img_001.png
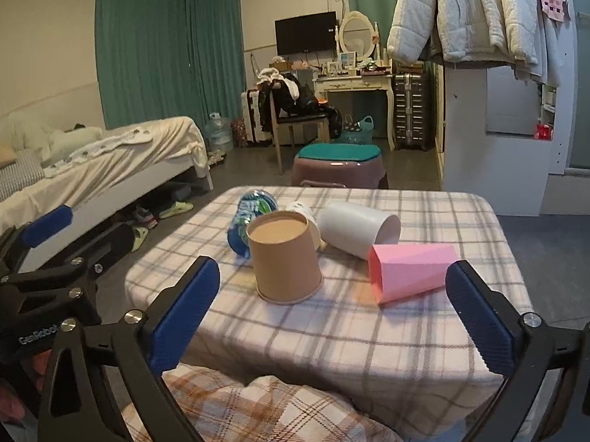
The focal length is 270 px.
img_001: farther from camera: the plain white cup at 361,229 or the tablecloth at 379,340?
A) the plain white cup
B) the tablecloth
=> A)
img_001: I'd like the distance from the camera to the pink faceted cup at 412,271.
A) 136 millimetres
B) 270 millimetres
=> B)
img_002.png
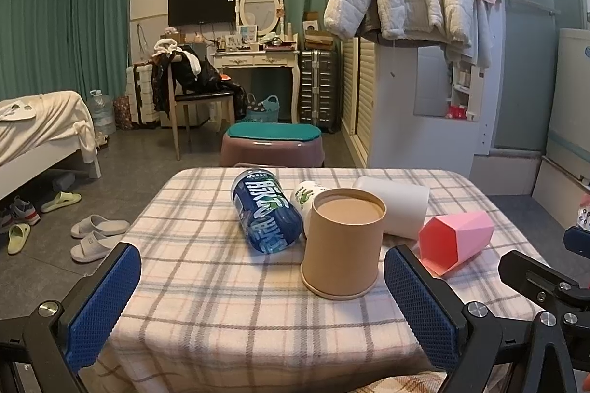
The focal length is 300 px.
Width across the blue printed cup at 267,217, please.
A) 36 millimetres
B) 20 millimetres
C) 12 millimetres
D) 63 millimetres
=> D)
